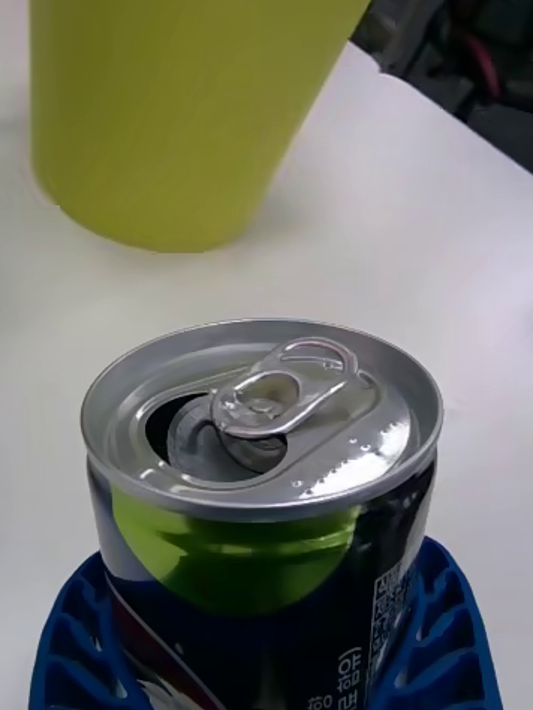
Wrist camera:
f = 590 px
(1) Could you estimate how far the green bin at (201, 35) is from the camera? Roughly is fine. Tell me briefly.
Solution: 27 centimetres, roughly.
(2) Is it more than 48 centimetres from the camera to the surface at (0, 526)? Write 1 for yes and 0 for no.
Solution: 0
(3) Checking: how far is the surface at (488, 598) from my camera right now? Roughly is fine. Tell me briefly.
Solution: Around 29 centimetres.
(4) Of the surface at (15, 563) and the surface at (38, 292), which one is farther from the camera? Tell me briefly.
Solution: I'd go with the surface at (38, 292).
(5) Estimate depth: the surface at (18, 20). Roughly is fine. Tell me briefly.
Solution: Somewhere near 51 centimetres.
